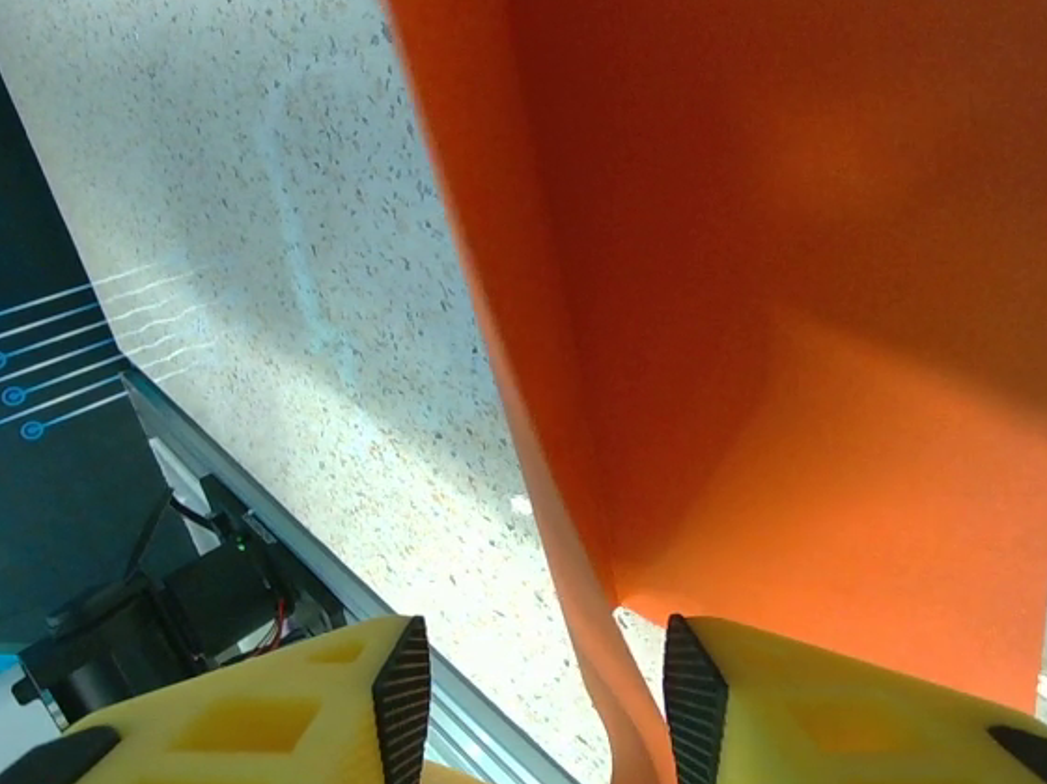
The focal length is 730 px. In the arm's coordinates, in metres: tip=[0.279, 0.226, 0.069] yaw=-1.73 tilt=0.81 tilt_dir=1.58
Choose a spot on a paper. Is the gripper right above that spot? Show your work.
Paper: pixel (814, 297)
Where the gripper would land: (800, 437)
Error right in the image ≈ -0.002 m
Error up in the image ≈ 0.027 m
Image right, in the arm's axes = (cos(yaw), sin(yaw)) = (cos(-1.73), sin(-1.73)) = (-0.159, -0.987)
Image up, in the arm's axes = (-sin(yaw), cos(yaw)) = (0.987, -0.159)
Move = error right × image right + error up × image up = -0.002 × (-0.159, -0.987) + 0.027 × (0.987, -0.159) = (0.027, -0.002) m
Goal = tip + move = (0.279, 0.226) + (0.027, -0.002) = (0.306, 0.224) m
Length of the move = √(0.027² + (-0.002)²) = 0.027 m
Lined up (within 0.02 m)? 0.027 ≥ 0.02, so no
